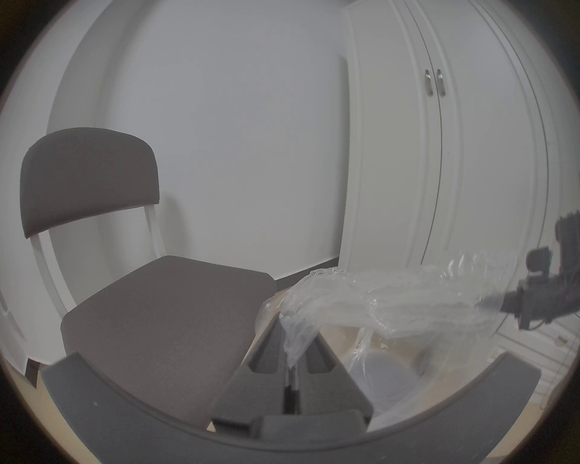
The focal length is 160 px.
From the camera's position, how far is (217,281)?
0.294m

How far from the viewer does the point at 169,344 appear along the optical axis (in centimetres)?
14.4

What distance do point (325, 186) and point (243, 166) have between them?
1.641 ft

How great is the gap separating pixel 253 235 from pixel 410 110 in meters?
0.844

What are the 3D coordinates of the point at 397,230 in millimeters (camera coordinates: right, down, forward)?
(428, -10, 537)

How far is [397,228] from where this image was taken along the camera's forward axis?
0.537 metres

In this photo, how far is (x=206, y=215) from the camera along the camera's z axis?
0.588m

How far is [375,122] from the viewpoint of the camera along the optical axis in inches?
20.28

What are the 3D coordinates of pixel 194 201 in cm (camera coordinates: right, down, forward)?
(-37.2, -12.2, 54.8)

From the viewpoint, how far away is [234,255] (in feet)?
2.304

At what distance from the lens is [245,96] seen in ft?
1.723

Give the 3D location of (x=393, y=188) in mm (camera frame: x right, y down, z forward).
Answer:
(406, -172, 525)

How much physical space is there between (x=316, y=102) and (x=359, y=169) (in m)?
0.476

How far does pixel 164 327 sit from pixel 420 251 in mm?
738

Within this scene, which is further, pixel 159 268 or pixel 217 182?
pixel 217 182

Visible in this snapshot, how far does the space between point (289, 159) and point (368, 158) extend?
36.7 centimetres

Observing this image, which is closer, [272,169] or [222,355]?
[222,355]

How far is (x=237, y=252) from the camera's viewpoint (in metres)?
0.706

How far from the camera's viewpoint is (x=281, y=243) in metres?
0.835

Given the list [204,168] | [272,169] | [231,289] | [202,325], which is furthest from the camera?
[272,169]

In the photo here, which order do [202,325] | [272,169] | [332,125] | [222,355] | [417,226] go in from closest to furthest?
[222,355] < [202,325] < [417,226] < [272,169] < [332,125]

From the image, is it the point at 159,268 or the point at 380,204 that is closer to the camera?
the point at 159,268

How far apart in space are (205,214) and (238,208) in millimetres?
140
